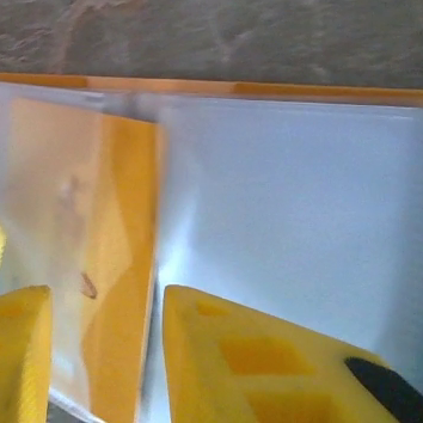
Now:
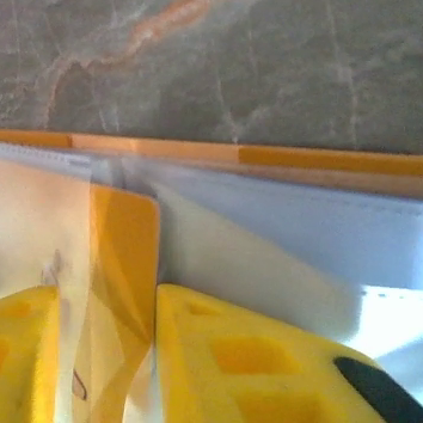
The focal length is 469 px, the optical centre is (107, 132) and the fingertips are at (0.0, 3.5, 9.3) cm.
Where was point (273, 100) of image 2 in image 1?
[255, 24]
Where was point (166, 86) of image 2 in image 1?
[169, 20]
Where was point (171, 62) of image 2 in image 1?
[173, 0]
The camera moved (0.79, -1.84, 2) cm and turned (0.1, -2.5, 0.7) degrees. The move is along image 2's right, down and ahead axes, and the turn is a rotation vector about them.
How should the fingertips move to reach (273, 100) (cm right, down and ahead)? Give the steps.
Same point in image 1: (255, 24)
Lens distortion: small
Without the rotation = (255, 24) rotated by (-0.1, 2.5, -0.7) degrees = (276, 21)
Shift in y = 21 - 100 = -79 px
Pixels from centre = 21 - 132 = -111 px
Depth = (focal length * move down - pixels from centre * move ahead) / shift = (469 * (-1.84) - (-111) * 2) / (-79) = (-862.96 - (-222)) / (-79) = -640.96 / (-79) = 8.1 cm
Right of the camera = (x - centre x) * depth / focal length = (273 - 107) * 8.1 / 469 = 2.9 cm
Down from the camera = (y - centre y) * depth / focal length = (100 - 132) * 8.1 / 469 = -0.6 cm
From the fingertips = (right, down, depth) - fingertips = (2.9, -0.6, 8.1) - (0.0, 3.5, 9.3) = (2.9, -4.1, -1.2) cm
Between the fingers? no
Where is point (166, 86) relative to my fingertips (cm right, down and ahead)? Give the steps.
Same point in image 1: (169, 20)
Lens distortion: small
Without the rotation = (169, 20) rotated by (-0.1, 2.5, -0.7) degrees = (189, 19)
Shift in y = 19 - 86 = -67 px
Pixels from centre = 19 - 132 = -113 px
Depth = (focal length * move down - pixels from centre * move ahead) / shift = (469 * (-1.84) - (-113) * 2) / (-67) = (-862.96 - (-226)) / (-67) = -636.96 / (-67) = 9.5 cm
Right of the camera = (x - centre x) * depth / focal length = (166 - 107) * 9.5 / 469 = 1.2 cm
Down from the camera = (y - centre y) * depth / focal length = (86 - 132) * 9.5 / 469 = -0.9 cm
From the fingertips = (right, down, depth) - fingertips = (1.2, -0.9, 9.5) - (0.0, 3.5, 9.3) = (1.2, -4.4, 0.2) cm
Between the fingers? no
